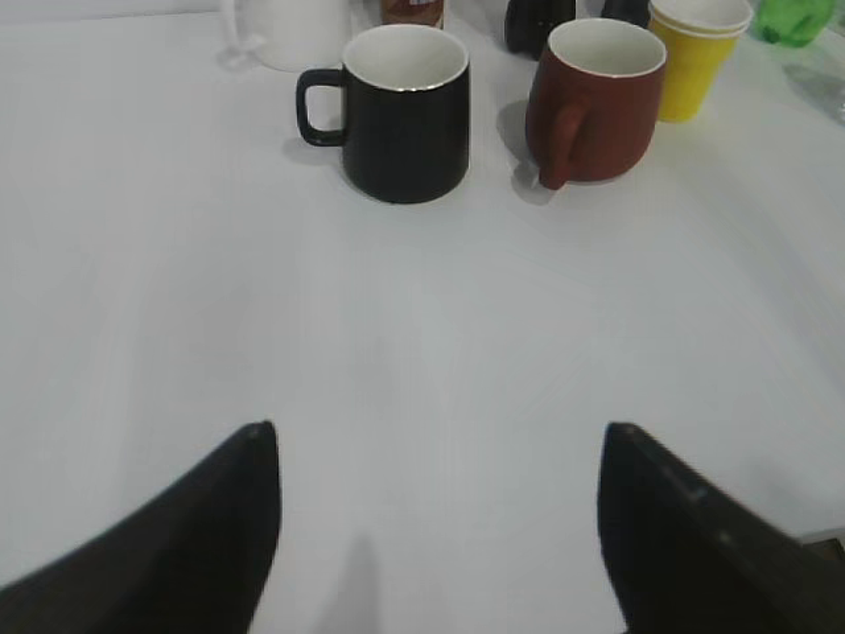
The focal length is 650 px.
Q1. Along the gripper's pointing direction, how far is the fingertip plane from the yellow paper cup at pixel [696, 53] (mm)? Digits only.
A1. 399

Q2. If I wanted my jaws lined up with the yellow paper cup at pixel [696, 53], how far would I slide sideways (mm)?
A2. right: 189

